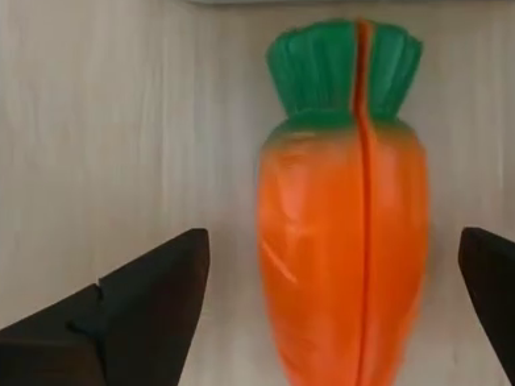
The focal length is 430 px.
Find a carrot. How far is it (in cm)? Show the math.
Position in the image: (344, 264)
Opposite edges: (258, 214), (428, 214)
Size in pixels = 428 - 258 = 170 px
Actual size ≈ 3.6 cm
Distance from the camera = focal length × actual size / size in pixels = 430 × 3.6 / 170 = 9.1 cm
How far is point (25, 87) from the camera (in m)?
0.12
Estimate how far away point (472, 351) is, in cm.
11.3
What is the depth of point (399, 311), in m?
0.09
